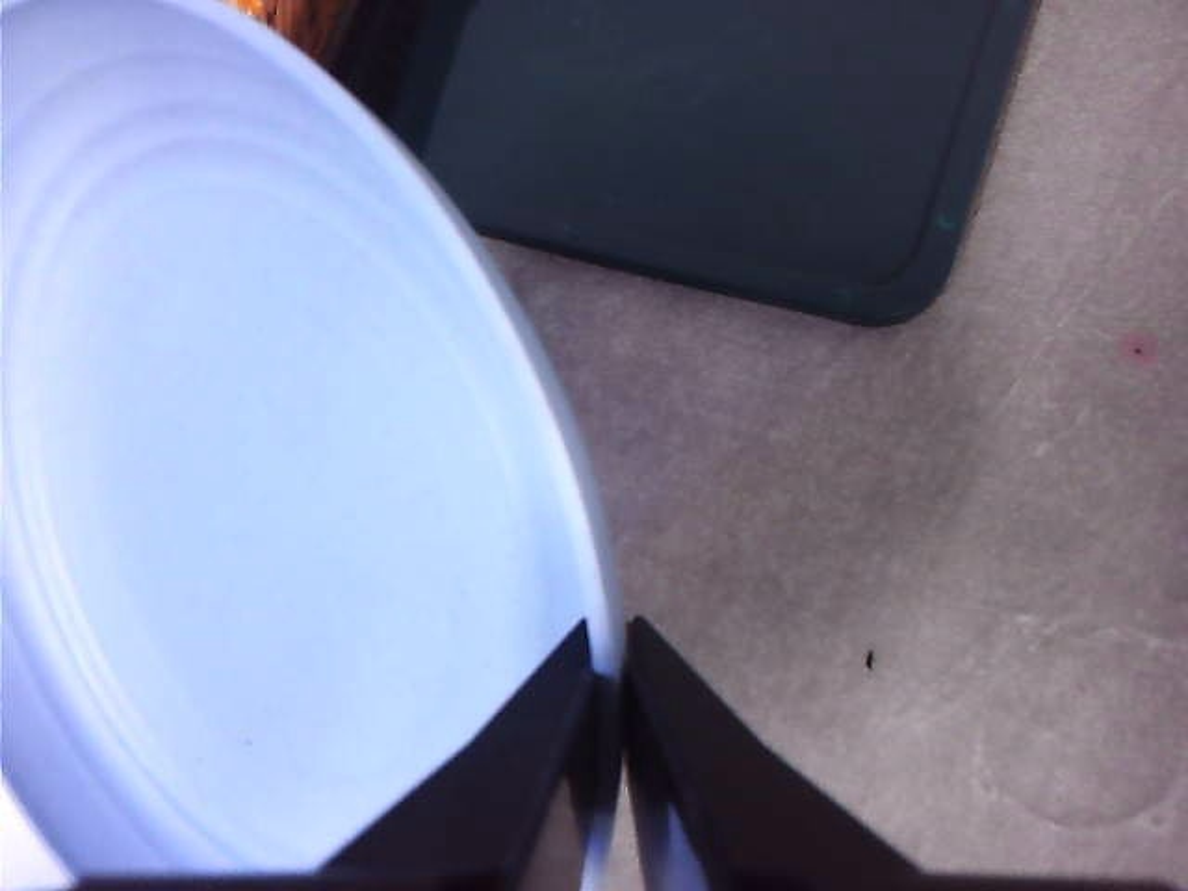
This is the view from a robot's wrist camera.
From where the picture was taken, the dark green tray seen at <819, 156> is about 31 cm away.
